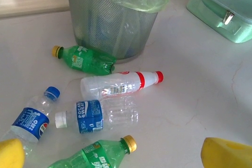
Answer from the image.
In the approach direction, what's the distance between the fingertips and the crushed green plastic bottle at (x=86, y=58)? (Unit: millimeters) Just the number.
347
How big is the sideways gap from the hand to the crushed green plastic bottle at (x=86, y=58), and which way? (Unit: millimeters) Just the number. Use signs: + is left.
59
